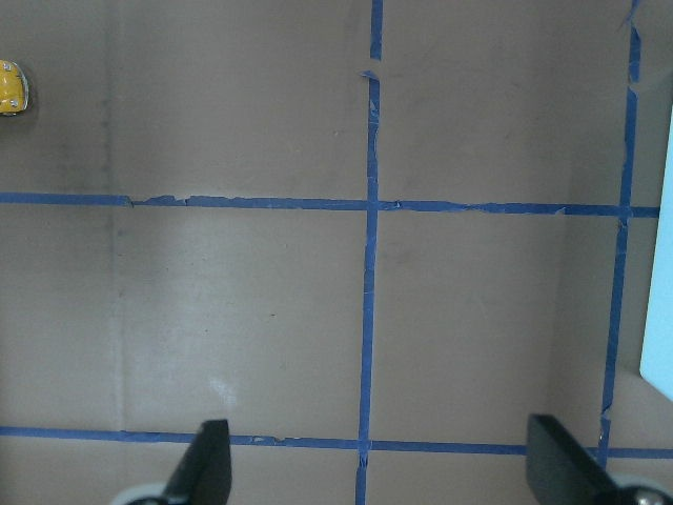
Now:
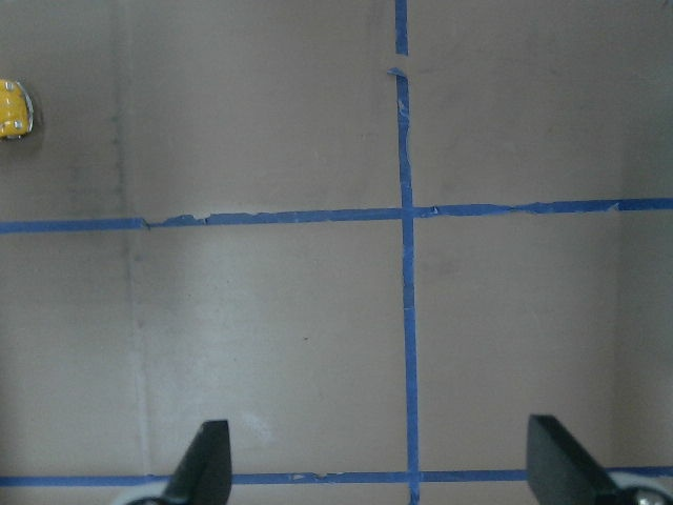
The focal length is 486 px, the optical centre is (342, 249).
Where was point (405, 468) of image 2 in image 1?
[356, 436]
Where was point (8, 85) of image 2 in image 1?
[6, 66]
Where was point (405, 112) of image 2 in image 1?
[375, 112]
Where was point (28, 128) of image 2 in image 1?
[24, 107]
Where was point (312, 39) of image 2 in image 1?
[293, 38]
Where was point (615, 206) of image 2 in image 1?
[562, 210]
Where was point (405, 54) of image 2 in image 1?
[378, 59]
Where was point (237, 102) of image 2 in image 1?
[219, 93]
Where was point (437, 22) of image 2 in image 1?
[409, 30]
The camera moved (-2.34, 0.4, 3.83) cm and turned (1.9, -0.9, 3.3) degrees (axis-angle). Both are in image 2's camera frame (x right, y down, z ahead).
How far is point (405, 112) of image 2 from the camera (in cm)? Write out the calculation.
In image 1: (375, 112)
Lens distortion: small
Corrected for the turn = (375, 112) rotated by (-1.9, 0.9, -3.3) degrees = (375, 127)
Parallax in x = 375 − 405 = -30 px
Pixels from centre = 375 − 342 = 33 px
Depth = (focal length × move right − pixels from centre × move ahead) ÷ parallax = (486 × (-2.34) − 33 × 3.83) ÷ (-30) = (-1137.24 − 126.39) ÷ (-30) = -1263.63 ÷ (-30) = 42.1 cm
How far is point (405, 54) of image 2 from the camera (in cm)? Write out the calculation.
In image 1: (378, 59)
Lens distortion: small
Corrected for the turn = (378, 59) rotated by (-1.9, 0.9, -3.3) degrees = (375, 75)
Parallax in x = 375 − 405 = -30 px
Pixels from centre = 375 − 342 = 33 px
Depth = (focal length × move right − pixels from centre × move ahead) ÷ parallax = (486 × (-2.34) − 33 × 3.83) ÷ (-30) = (-1137.24 − 126.39) ÷ (-30) = -1263.63 ÷ (-30) = 42.1 cm
